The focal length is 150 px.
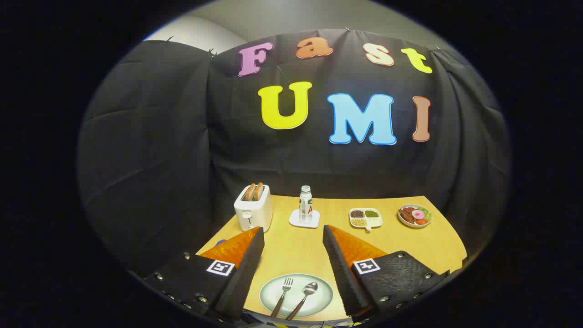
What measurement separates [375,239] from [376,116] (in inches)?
26.30

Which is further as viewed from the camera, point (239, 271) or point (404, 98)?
point (404, 98)

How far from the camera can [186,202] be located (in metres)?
0.680

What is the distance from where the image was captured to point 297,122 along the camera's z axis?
2.396 feet

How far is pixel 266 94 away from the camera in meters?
0.706

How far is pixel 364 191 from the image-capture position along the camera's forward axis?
0.785 meters

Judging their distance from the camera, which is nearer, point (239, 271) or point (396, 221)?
point (239, 271)

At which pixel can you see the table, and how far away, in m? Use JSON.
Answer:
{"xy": [296, 250], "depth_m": 0.440}

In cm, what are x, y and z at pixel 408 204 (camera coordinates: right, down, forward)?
(63.3, 21.8, 63.3)

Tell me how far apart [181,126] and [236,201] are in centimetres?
57.6

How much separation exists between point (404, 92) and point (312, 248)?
3.297 feet

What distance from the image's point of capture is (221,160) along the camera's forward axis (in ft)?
2.843

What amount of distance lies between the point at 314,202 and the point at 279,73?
2.757ft

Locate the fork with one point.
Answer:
(283, 296)

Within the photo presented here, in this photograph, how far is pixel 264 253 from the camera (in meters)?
0.418

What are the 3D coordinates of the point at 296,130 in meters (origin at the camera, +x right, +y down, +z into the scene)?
(0.007, -0.233, 0.743)

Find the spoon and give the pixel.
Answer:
(311, 288)

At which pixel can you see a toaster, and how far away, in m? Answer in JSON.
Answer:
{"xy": [253, 210], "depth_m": 0.474}

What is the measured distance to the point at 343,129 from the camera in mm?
700

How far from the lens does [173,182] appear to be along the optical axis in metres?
0.590

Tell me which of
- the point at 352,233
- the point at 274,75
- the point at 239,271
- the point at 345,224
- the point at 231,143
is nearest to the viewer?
the point at 239,271
